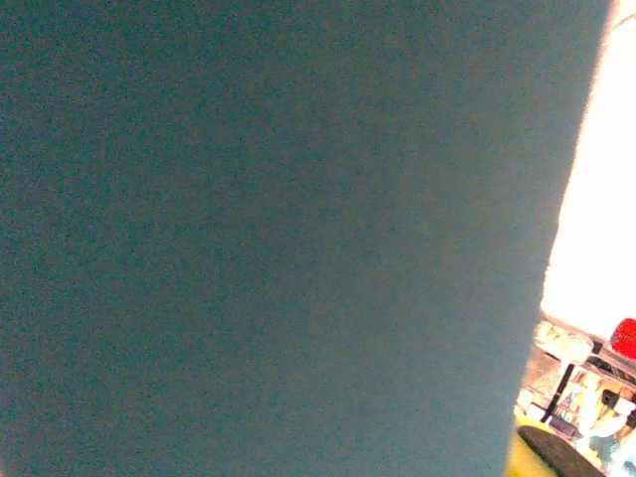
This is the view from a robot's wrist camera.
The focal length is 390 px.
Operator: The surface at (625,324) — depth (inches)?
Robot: Roughly 15.0 in
